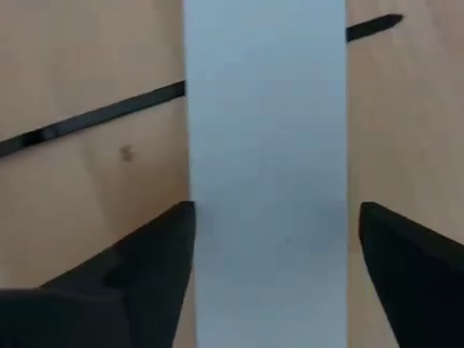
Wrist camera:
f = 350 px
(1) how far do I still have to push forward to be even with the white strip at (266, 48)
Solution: approximately 2.6 cm
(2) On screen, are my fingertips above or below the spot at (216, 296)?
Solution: above
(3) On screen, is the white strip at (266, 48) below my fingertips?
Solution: no
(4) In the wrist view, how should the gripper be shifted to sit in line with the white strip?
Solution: 0.4 cm to the left, 4.8 cm up
